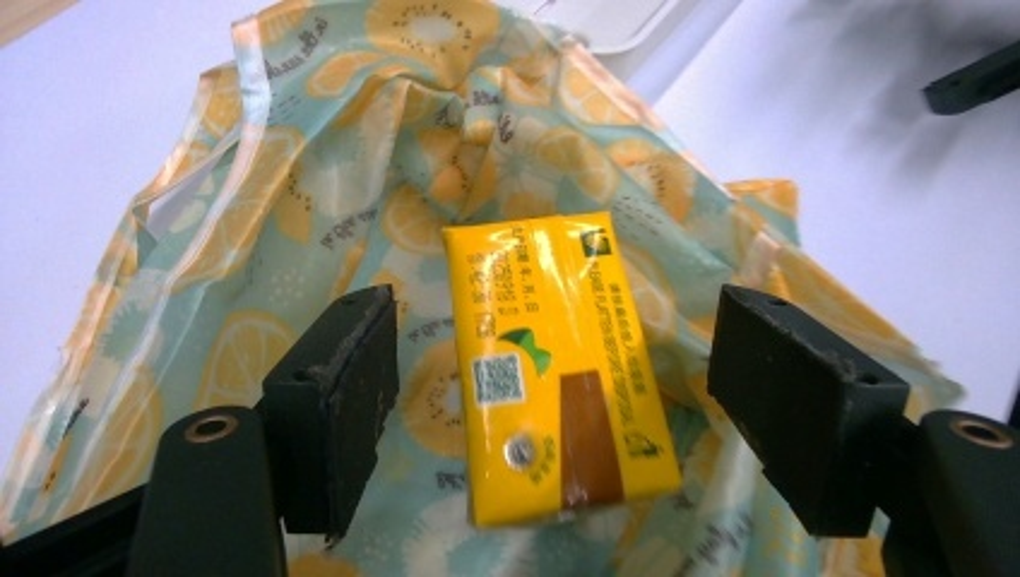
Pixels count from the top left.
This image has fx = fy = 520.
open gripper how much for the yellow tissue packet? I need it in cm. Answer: 4.5
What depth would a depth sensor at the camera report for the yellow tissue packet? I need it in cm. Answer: 12.3
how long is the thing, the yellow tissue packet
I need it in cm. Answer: 6.9
